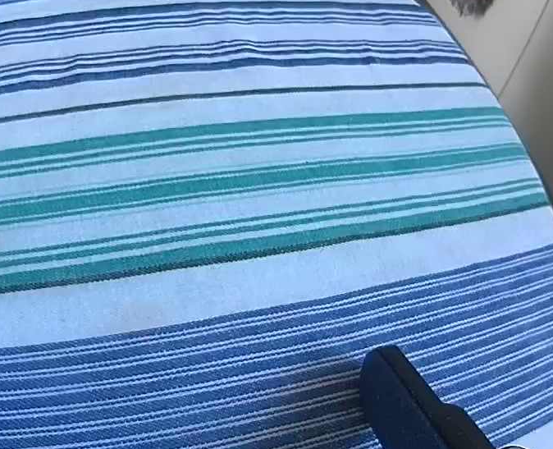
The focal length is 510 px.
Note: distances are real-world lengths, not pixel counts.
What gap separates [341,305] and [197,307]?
37mm

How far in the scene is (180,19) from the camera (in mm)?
184

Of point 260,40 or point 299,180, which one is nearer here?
point 299,180

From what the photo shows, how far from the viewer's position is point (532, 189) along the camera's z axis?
0.563ft

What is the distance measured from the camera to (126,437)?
9.8 cm

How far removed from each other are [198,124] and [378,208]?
60mm

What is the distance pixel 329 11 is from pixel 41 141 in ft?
0.449

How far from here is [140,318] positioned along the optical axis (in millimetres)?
114

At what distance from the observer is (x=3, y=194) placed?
12.3 centimetres

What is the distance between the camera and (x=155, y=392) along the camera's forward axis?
0.105 metres

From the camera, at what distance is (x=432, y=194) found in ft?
0.515

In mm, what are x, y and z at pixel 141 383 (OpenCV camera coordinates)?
(-29, 36, 105)

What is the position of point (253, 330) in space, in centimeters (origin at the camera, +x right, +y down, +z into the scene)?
(-0.5, 2.5, 11.9)

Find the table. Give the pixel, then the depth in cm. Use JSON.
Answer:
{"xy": [230, 157], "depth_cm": 14.7}

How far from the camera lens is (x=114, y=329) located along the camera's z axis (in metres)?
0.111

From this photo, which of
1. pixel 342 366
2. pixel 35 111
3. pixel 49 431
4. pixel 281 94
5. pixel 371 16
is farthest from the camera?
pixel 371 16

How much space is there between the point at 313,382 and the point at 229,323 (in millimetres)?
25

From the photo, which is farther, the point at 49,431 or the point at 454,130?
the point at 454,130
